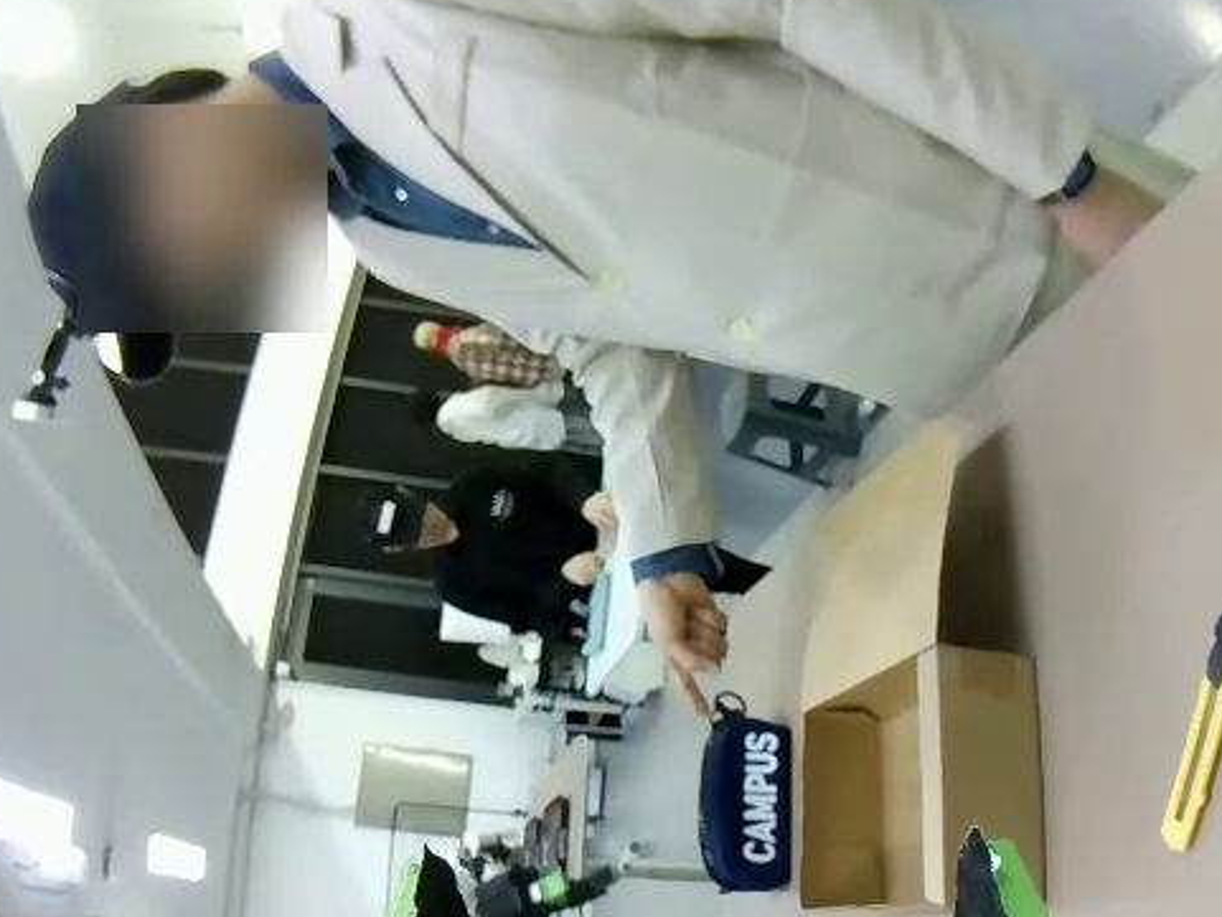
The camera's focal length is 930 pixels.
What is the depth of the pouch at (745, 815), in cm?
108.8
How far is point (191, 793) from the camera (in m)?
4.293
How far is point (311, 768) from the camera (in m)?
5.740
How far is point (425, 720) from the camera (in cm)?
607.9
